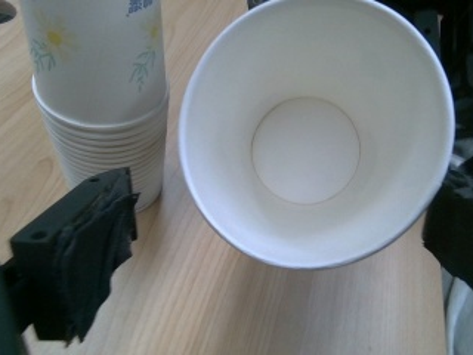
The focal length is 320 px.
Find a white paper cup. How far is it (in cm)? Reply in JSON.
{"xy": [317, 117], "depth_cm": 14.1}
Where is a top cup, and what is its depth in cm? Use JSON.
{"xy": [93, 37], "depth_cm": 13.1}
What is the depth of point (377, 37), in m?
0.09
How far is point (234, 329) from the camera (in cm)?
22.0
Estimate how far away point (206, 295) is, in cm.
22.8
